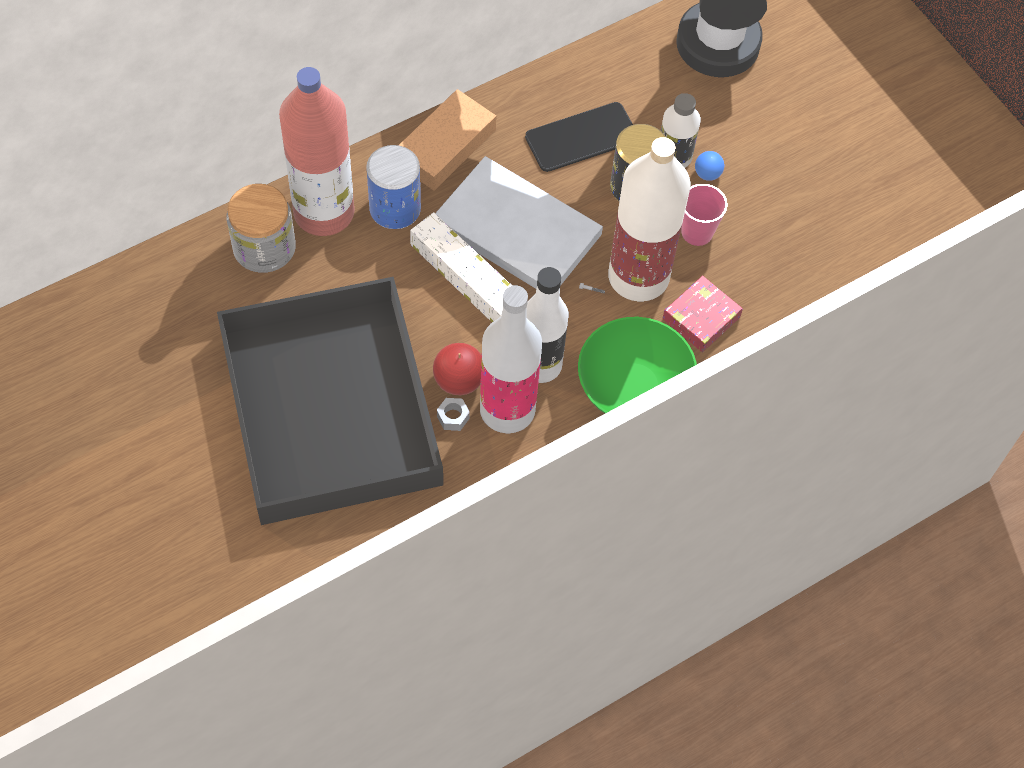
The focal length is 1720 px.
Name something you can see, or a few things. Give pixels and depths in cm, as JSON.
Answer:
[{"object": "bottle", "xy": [317, 156], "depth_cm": 228.0}]

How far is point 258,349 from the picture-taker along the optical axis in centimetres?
236.2

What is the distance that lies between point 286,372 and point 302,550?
0.859 ft

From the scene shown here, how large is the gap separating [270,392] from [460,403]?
260mm

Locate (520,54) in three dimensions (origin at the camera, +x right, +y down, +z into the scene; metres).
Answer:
(0.016, -0.607, 3.165)

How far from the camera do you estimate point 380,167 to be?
2.379m

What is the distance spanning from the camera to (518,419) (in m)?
2.287

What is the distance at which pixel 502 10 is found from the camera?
302.0 centimetres

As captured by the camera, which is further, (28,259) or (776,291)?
(28,259)

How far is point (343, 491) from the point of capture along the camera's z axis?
7.272 ft

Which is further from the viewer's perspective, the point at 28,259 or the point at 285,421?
the point at 28,259

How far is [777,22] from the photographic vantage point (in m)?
2.661

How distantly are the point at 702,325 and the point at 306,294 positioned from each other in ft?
1.793

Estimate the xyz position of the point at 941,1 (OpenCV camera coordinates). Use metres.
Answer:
(0.656, -0.584, 2.621)

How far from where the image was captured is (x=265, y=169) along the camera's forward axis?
118.85 inches

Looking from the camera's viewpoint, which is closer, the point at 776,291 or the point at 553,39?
the point at 776,291

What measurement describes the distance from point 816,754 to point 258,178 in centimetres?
139.9

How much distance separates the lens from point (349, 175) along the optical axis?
237.6 cm
